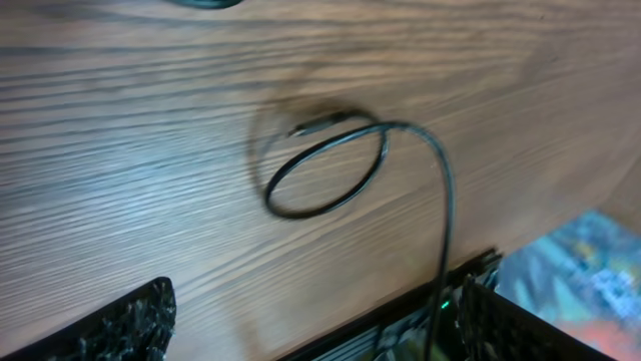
Seen from the camera, point <253, 171> lies at a depth of 8 in.
The Euclidean distance from point <253, 171> to point <341, 198> measures 3 in.
Of point <47, 62> and point <392, 221>, the one nearer the lens is point <47, 62>.
Measured from the camera, the farther of point <186, 241> and point <59, 162> is point <186, 241>.
The distance between the lens and point <341, 198> is 10 in.
Point <273, 97> sits 7 in from the camera.
Point <47, 62> lies at a distance from point <273, 97> of about 4 in.
